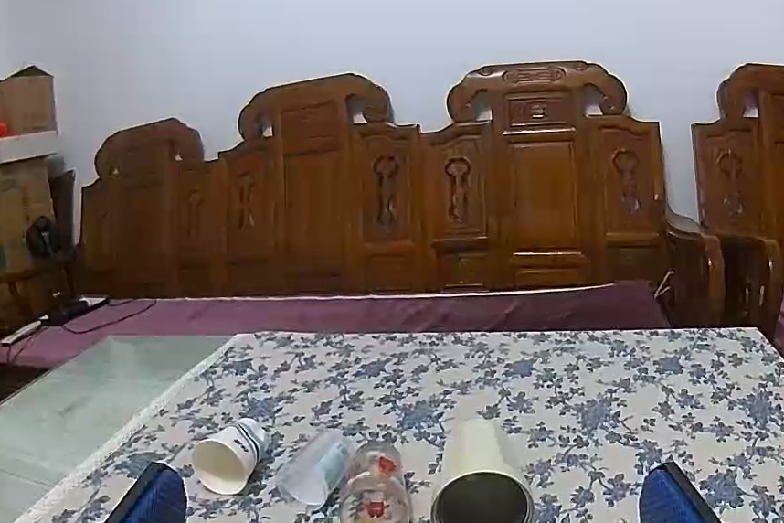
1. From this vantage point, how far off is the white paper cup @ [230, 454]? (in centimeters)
Roughly 58.4 cm
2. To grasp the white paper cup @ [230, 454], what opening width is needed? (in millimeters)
Roughly 63 mm
